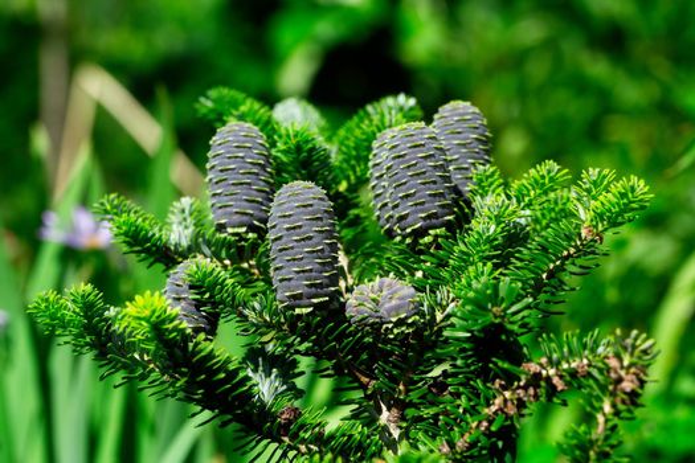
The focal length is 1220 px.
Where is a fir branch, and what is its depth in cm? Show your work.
Pixel: (138, 232)
Edge pixels: (101, 200), (174, 265)
Apparent size = √((174 − 101)² + (265 − 200)²) = 98 px
Real size ≈ 4.3 cm
Depth = focal length × real size ÷ apparent size = 1220 × 4.3 ÷ 98 = 53.5 cm
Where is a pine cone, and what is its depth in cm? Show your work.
Pixel: (303, 248)
Edge pixels: (298, 181), (309, 311)
Apparent size = √((309 − 298)² + (311 − 181)²) = 130 px
Real size ≈ 5.2 cm
Depth = focal length × real size ÷ apparent size = 1220 × 5.2 ÷ 130 = 48.8 cm
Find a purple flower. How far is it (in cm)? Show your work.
Pixel: (77, 230)
Edge pixels: (41, 225), (110, 236)
Apparent size = √((110 − 41)² + (236 − 225)²) = 70 px
Real size ≈ 5.8 cm
Depth = focal length × real size ÷ apparent size = 1220 × 5.8 ÷ 70 = 101.1 cm
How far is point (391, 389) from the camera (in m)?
0.493
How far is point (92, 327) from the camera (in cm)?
47.9
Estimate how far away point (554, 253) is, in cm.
49.0
